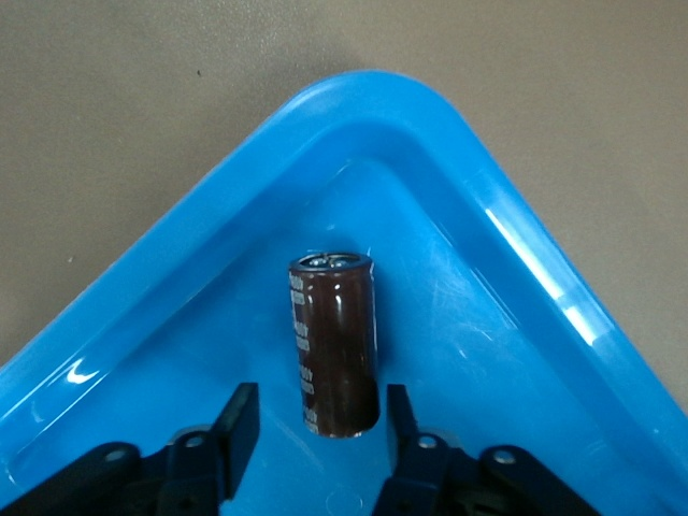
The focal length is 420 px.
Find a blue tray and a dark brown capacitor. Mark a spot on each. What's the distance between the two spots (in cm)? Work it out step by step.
Blue tray: pixel (215, 230), depth ≈ 12.7 cm
Dark brown capacitor: pixel (334, 342), depth ≈ 13.5 cm
Difference across the image ≈ 5.1 cm
Depth difference = 13.5 − 12.7 = 0.8 cm
Distance = √(difference across the image² + depth difference²) = √(5.1² + 0.8²) = 5.2 cm
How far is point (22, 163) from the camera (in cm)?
15.7
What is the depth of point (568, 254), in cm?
16.0
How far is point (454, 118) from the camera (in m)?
0.12
